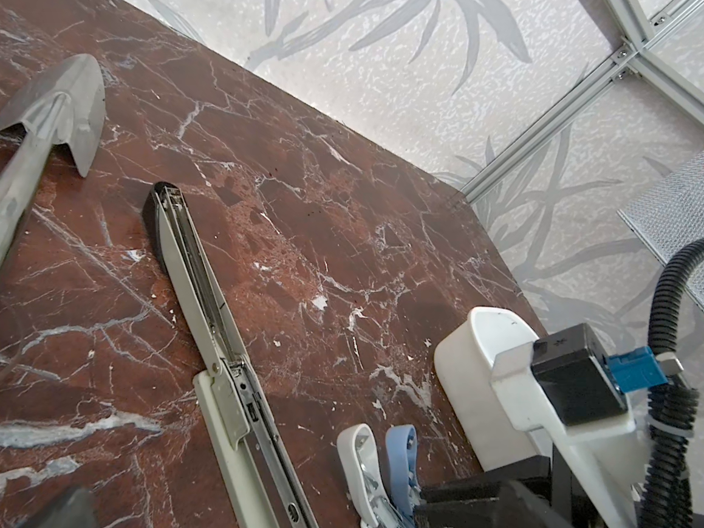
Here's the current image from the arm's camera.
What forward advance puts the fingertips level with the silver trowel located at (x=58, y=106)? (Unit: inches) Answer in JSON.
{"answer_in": 9.8}

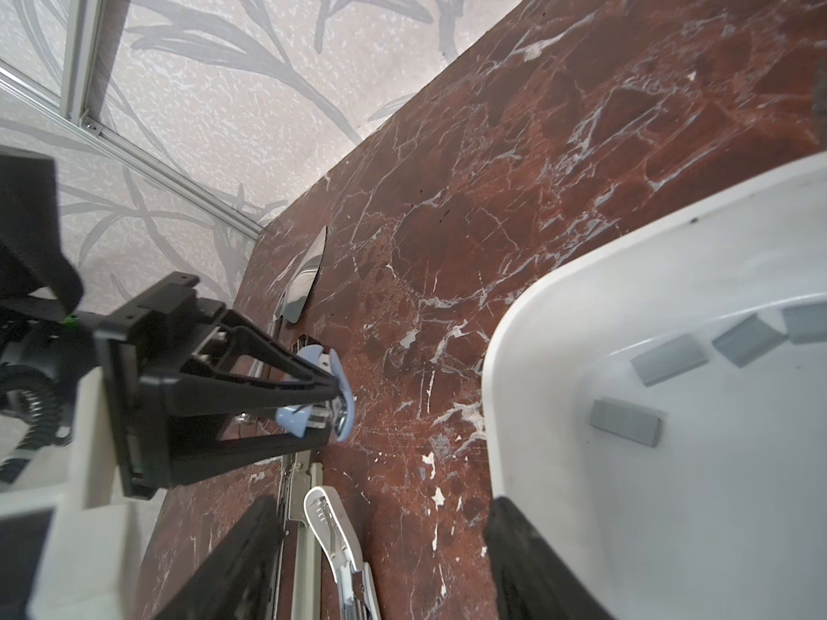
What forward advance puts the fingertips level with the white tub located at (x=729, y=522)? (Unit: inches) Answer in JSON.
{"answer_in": 0.9}

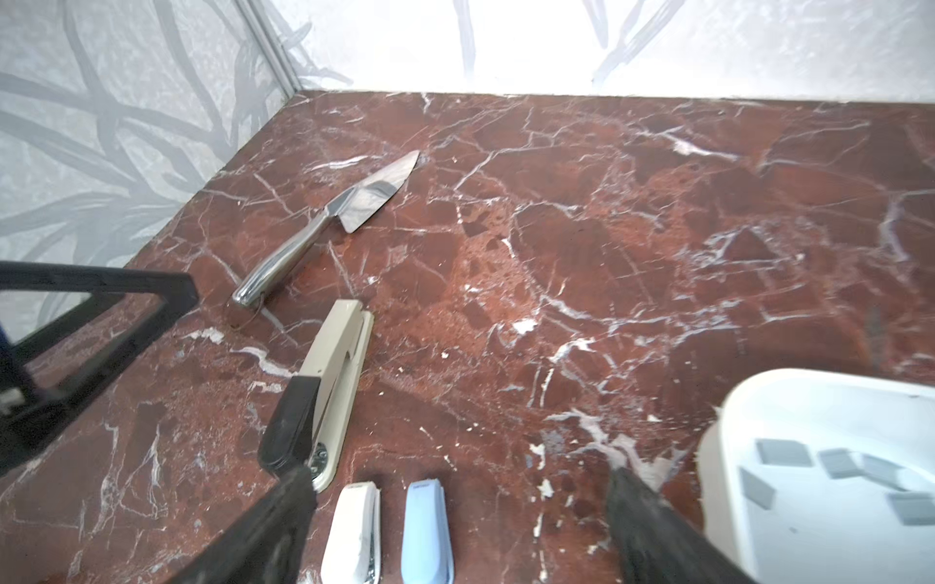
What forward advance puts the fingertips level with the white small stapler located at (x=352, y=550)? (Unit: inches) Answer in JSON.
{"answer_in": 2.2}

